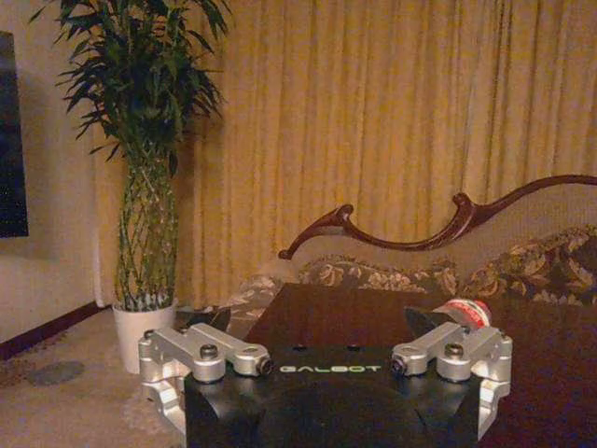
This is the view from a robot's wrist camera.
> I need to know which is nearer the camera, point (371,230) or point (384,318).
point (384,318)
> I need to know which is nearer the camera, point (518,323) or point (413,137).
point (518,323)
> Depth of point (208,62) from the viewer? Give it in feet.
7.9 ft
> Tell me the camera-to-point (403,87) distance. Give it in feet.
7.4 ft
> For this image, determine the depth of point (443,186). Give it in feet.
7.5 ft
